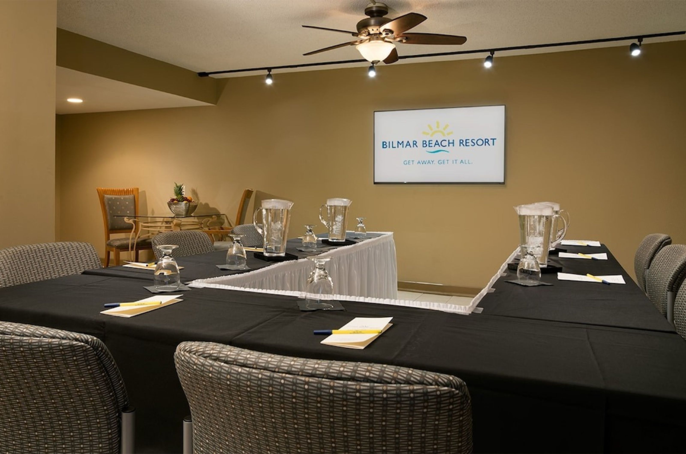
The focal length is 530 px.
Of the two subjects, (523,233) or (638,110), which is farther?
(638,110)

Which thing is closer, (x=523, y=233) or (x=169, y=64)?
(x=523, y=233)

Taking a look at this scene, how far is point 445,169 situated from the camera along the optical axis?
5.92 meters

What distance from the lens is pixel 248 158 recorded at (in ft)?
22.3

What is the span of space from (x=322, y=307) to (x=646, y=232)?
4.68 meters

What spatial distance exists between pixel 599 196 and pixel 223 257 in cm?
406

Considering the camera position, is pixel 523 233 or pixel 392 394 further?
pixel 523 233

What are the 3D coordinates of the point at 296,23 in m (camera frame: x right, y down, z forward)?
(-0.39, -1.72, 4.51)

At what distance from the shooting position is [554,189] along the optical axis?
5.52 m

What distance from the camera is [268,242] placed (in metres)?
2.91

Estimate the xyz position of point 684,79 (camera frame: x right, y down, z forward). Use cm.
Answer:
(323, -139, 506)

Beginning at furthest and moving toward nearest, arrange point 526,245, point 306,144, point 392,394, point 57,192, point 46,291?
point 57,192, point 306,144, point 526,245, point 46,291, point 392,394

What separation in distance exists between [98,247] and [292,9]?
540 cm

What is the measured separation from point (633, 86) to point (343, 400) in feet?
18.2

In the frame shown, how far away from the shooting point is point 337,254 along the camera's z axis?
3295 millimetres

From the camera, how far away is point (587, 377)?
1072 mm

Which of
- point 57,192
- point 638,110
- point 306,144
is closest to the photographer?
point 638,110

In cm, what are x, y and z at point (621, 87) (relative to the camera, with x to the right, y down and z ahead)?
(273, -137, 525)

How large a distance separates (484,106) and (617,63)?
1309mm

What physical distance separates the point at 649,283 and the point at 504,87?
3.25m

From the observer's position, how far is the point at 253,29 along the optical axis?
4.70 m

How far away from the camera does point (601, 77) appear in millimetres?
5312

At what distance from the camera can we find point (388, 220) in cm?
617
